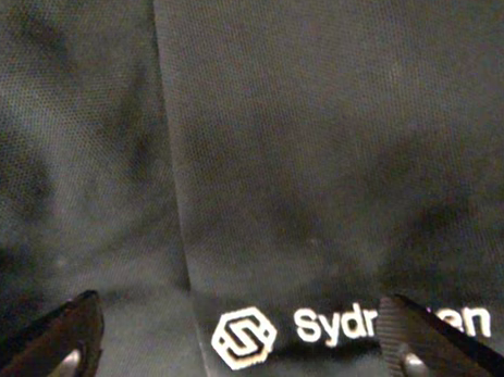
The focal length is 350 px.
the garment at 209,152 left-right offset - left 1 cm
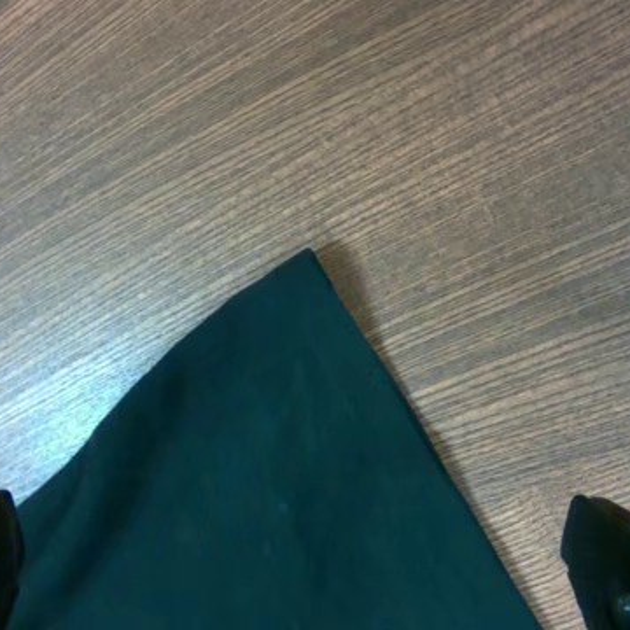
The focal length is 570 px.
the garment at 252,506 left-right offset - left 2 cm
